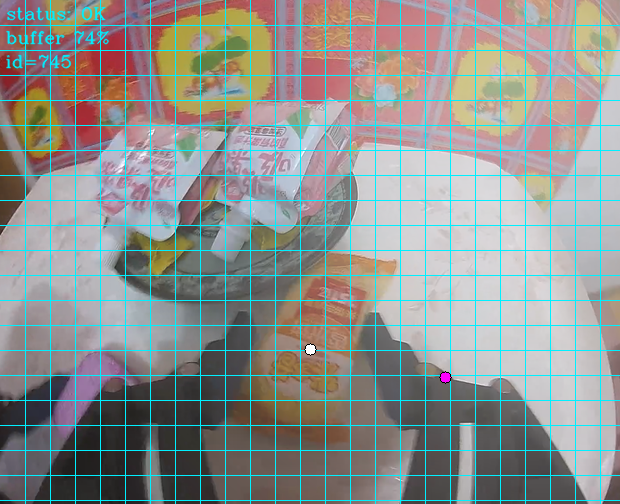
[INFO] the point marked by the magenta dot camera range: 3 inches
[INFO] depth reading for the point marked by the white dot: 4 inches
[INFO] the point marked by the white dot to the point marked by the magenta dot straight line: 2 inches
